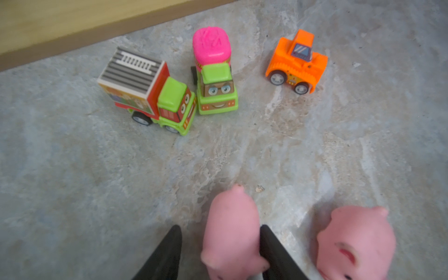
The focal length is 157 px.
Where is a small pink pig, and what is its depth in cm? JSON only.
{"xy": [230, 230], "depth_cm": 7.7}
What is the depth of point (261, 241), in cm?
8.6
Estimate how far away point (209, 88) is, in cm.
10.3
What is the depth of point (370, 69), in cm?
15.4
